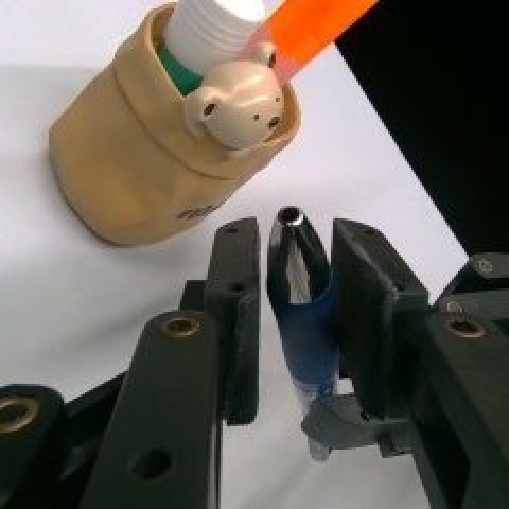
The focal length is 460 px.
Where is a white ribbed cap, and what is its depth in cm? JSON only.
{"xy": [211, 26], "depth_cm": 14.3}
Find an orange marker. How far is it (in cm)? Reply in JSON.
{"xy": [312, 26], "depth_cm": 17.8}
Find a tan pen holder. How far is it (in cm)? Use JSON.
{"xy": [143, 149], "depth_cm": 16.3}
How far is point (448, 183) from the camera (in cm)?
64.3
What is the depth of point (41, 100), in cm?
20.8
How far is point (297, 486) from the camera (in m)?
0.21
